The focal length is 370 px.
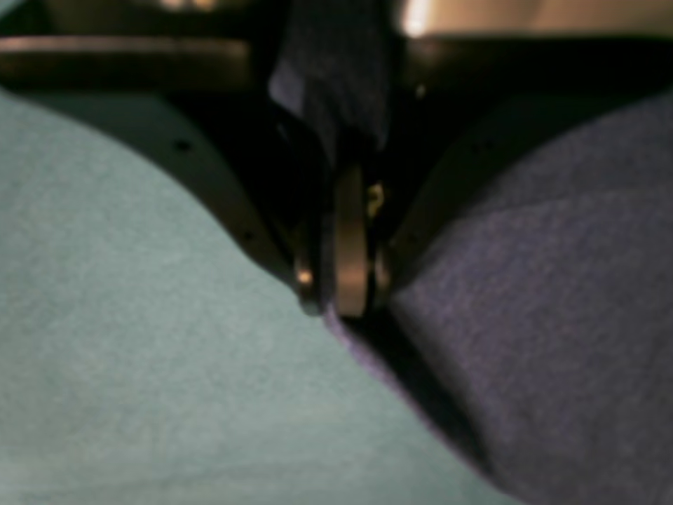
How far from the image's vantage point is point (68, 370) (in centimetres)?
12.2

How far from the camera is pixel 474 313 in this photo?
118mm

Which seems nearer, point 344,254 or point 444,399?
point 344,254

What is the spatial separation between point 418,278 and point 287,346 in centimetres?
4.8

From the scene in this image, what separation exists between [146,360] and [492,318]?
11.2 centimetres

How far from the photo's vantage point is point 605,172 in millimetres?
108

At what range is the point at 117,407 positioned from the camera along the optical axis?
0.411ft

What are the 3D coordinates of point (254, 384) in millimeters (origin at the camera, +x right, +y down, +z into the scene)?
(-28, 45, 125)

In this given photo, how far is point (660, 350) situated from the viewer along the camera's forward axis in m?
0.122

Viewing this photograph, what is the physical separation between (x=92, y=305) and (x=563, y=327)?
0.148 m

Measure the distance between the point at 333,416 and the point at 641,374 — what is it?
10.3cm

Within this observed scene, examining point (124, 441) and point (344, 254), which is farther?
point (124, 441)

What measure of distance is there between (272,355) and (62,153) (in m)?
0.086

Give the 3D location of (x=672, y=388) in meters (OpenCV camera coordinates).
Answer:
(0.113, 0.046, 0.128)

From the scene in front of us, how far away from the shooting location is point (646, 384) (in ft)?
0.417

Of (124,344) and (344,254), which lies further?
(124,344)

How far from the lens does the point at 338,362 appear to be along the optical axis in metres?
0.124

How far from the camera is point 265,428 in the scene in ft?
0.423

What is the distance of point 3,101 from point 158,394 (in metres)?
0.098

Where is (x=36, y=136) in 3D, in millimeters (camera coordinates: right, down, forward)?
(-85, -33, 105)

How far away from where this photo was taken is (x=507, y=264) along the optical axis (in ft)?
0.375
